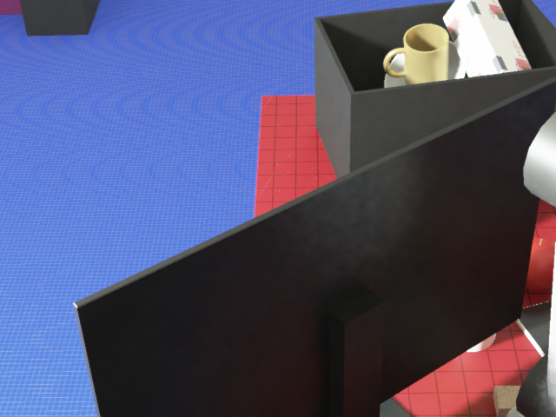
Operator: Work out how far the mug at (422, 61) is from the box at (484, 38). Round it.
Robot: Around 0.1 m.
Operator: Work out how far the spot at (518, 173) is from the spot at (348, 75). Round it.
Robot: Around 0.7 m.
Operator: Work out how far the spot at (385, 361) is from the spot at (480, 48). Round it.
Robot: Around 0.6 m.
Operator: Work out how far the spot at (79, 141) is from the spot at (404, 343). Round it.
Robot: Around 2.5 m.
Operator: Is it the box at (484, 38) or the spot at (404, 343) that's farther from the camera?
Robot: The box at (484, 38).
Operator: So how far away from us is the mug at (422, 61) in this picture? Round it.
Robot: Around 1.6 m.
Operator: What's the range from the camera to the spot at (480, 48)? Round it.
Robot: Around 1.6 m.
